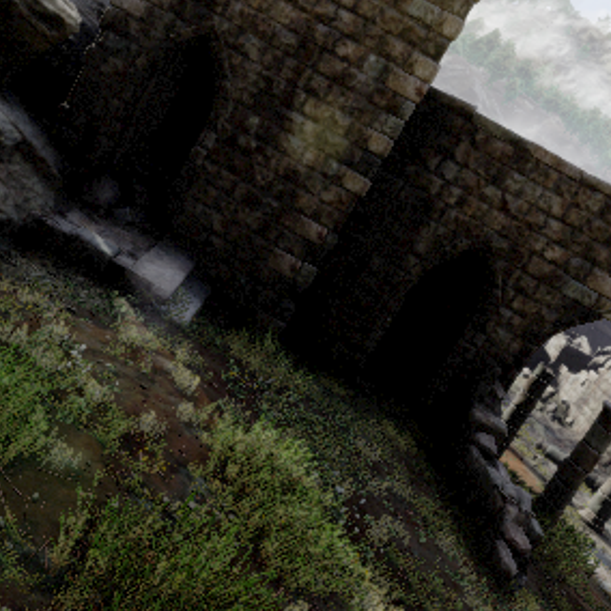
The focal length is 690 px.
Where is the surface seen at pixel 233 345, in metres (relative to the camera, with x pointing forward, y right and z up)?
(11.94, -1.27, -0.61)

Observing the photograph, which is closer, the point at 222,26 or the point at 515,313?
the point at 222,26

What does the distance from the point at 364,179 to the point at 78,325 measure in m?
6.25

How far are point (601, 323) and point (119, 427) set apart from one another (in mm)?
36167

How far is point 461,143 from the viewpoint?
45.6 feet

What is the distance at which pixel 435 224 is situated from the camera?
14.4 metres

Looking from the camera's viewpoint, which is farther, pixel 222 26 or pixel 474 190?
pixel 474 190

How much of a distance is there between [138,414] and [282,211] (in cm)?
618

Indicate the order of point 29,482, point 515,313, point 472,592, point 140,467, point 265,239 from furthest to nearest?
1. point 515,313
2. point 265,239
3. point 472,592
4. point 140,467
5. point 29,482

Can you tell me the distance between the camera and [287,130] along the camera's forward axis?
42.3 ft

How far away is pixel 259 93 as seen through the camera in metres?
12.7

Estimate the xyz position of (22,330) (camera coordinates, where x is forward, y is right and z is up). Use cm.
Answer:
(833, -348, -27)

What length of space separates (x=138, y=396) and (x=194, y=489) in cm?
164

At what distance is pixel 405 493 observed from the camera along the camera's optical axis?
11.6m

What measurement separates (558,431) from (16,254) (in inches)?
903

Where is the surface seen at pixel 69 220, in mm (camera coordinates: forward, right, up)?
(11879, -4213, 1548)

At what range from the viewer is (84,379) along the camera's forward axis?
8.04 m

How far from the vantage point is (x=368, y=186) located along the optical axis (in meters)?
13.1

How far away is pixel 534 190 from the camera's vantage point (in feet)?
46.3

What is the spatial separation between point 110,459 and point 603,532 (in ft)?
58.4

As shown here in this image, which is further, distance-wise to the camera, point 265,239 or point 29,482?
point 265,239

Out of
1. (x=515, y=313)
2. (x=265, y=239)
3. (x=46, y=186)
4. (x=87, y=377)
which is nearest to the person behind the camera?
(x=87, y=377)

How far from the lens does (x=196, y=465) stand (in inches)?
311
